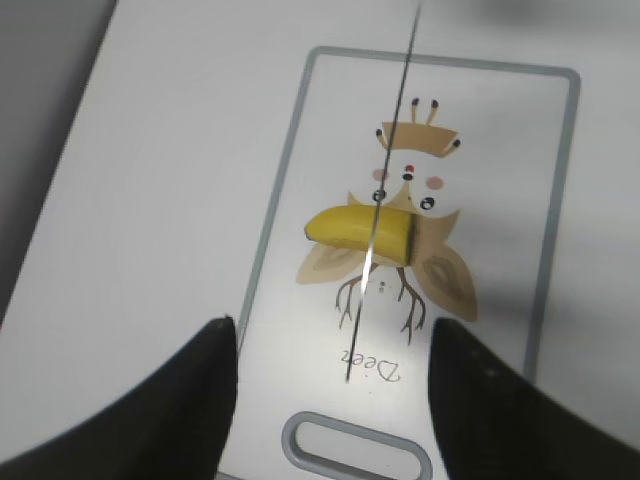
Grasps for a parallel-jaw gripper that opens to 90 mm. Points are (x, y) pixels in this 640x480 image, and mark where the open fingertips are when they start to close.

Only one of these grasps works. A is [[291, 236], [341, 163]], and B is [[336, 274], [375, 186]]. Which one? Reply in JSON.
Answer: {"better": "B", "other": "slips"}

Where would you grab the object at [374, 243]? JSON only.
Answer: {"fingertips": [[350, 267], [369, 196]]}

